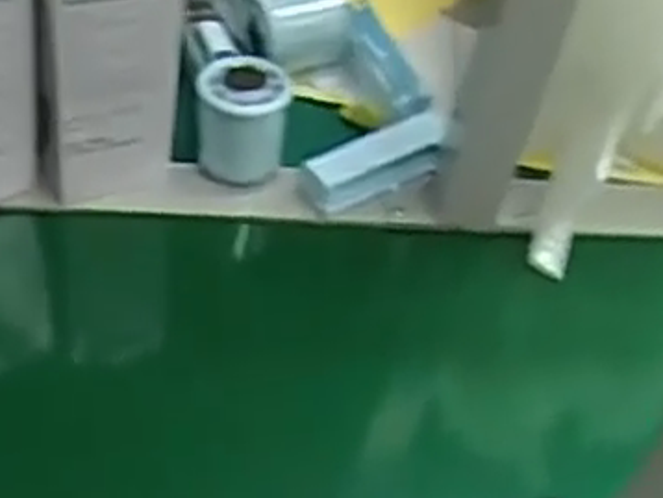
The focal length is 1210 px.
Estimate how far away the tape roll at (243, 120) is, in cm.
76.9
